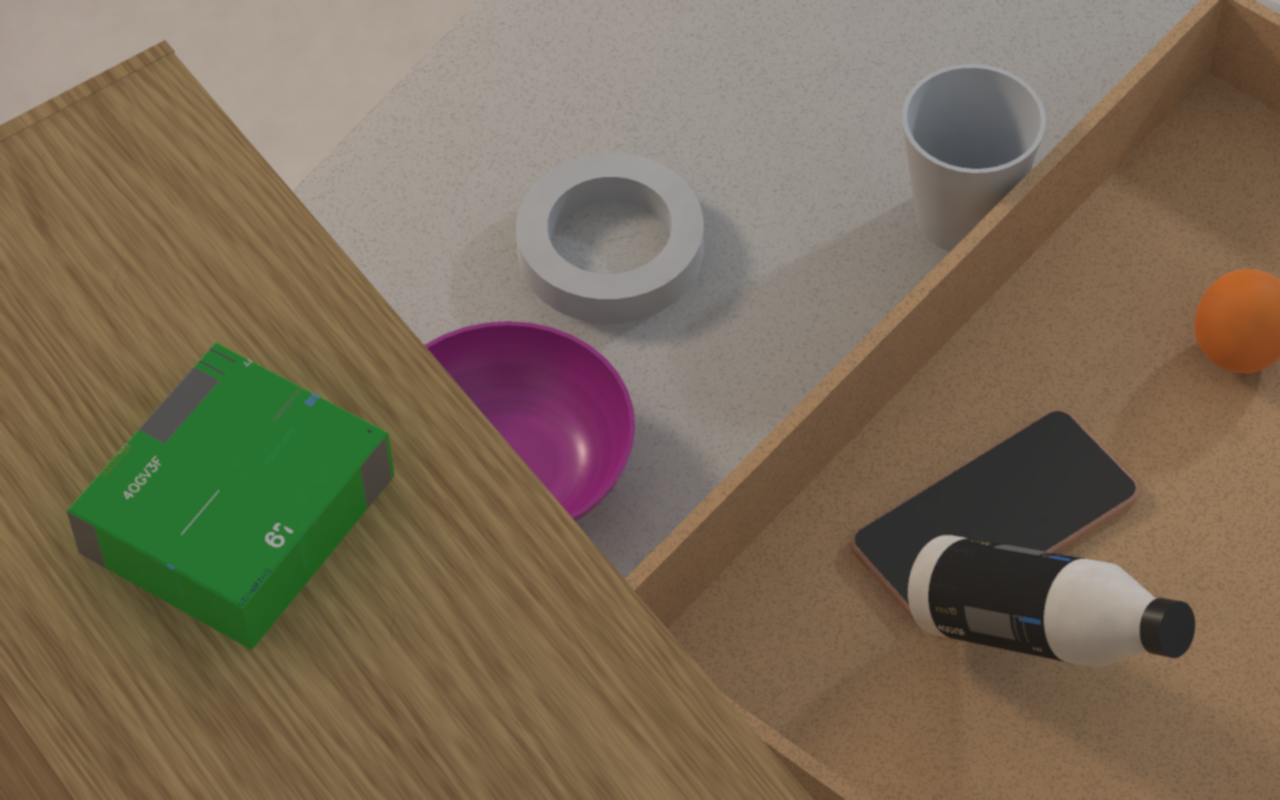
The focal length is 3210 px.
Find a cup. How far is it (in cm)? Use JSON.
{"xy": [970, 136], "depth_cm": 196.5}
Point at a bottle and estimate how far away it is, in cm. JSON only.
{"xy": [1042, 604], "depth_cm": 169.4}
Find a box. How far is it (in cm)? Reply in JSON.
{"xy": [232, 494], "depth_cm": 105.3}
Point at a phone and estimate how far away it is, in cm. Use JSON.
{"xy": [1003, 500], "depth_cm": 184.0}
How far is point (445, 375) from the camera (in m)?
1.113
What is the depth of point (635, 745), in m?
1.026
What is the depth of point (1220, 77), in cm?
203.4
